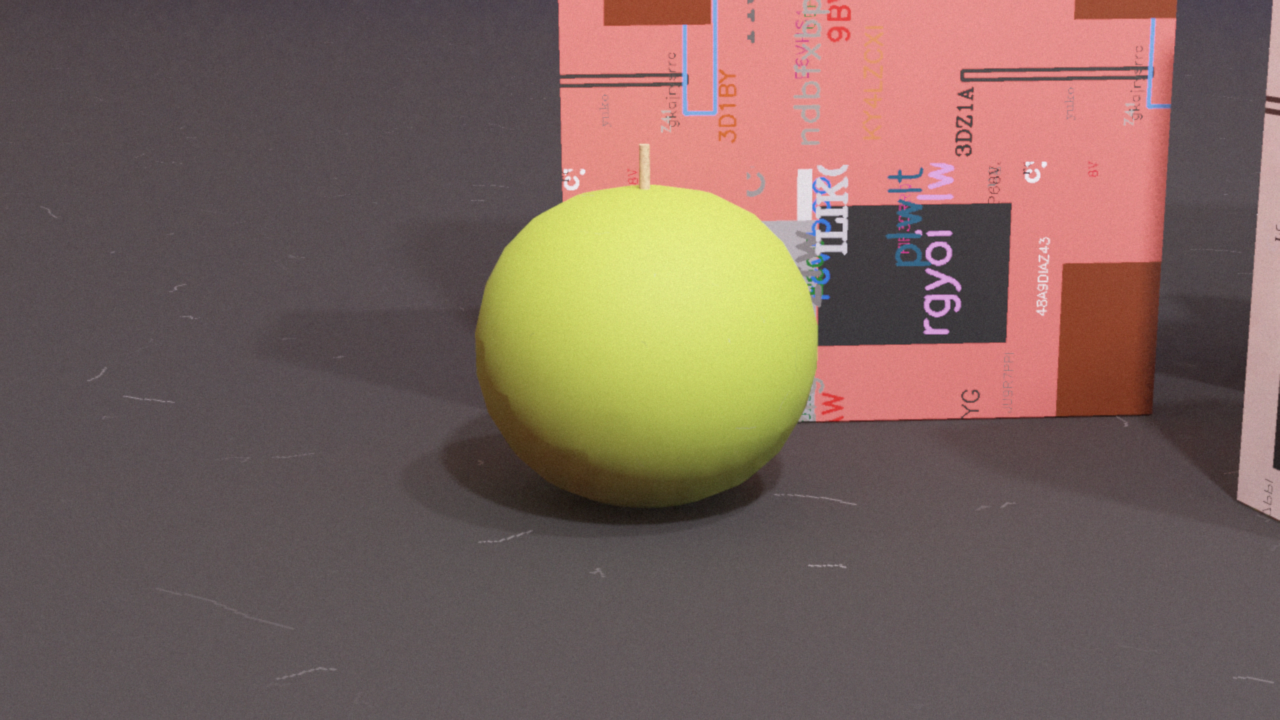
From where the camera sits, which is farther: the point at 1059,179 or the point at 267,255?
the point at 267,255

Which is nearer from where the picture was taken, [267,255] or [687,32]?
[687,32]

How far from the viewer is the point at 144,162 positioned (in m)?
1.010

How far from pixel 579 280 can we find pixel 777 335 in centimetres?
4.6

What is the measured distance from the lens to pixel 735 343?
40.0cm

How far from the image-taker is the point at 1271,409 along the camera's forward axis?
41.8cm

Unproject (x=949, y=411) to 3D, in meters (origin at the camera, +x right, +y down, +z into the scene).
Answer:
(0.084, 0.014, 0.502)

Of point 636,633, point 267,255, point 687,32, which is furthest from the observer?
point 267,255

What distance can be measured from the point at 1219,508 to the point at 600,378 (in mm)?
150

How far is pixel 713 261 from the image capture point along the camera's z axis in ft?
1.322

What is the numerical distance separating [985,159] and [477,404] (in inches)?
6.17

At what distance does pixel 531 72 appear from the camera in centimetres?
149.3

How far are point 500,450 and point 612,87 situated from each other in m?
0.099

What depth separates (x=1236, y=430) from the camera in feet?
1.611

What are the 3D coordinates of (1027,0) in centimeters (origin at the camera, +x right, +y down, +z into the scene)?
(10.0, -9.3, 47.6)

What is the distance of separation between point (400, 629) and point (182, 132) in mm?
830

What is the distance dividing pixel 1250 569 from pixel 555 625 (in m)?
0.149

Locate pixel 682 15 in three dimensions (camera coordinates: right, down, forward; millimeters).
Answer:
(11, -88, 473)

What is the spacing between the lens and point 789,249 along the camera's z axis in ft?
1.605

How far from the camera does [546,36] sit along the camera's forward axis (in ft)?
6.121

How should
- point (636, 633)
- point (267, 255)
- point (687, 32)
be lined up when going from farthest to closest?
point (267, 255) → point (687, 32) → point (636, 633)

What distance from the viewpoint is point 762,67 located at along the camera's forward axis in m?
0.477
